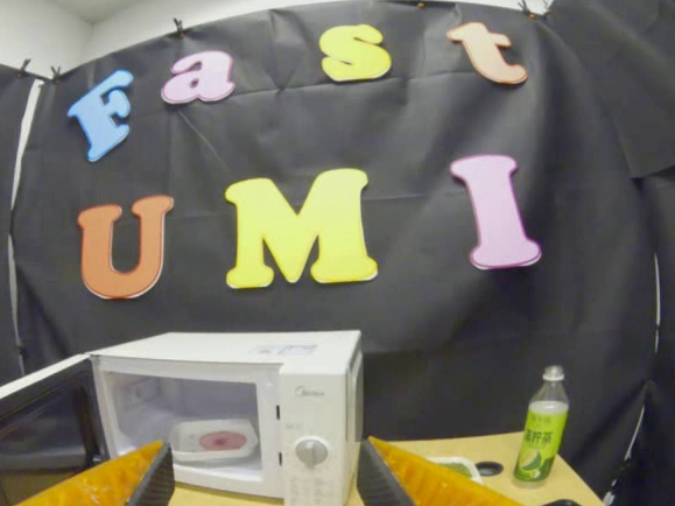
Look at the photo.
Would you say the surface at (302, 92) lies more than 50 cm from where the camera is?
yes

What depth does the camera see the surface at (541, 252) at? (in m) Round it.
0.79

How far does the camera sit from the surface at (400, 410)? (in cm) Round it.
76

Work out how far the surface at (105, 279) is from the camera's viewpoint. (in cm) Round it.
85

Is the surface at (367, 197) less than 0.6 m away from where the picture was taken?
no

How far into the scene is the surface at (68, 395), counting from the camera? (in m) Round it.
0.38

